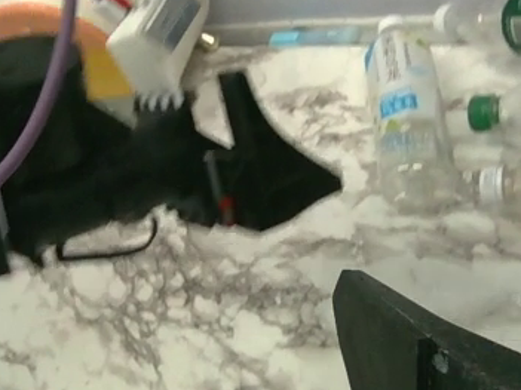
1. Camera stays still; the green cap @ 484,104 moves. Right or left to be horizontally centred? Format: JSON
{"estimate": "left"}
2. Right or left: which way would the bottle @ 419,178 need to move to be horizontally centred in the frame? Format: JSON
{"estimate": "left"}
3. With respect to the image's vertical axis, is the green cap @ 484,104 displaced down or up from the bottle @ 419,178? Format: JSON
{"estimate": "up"}
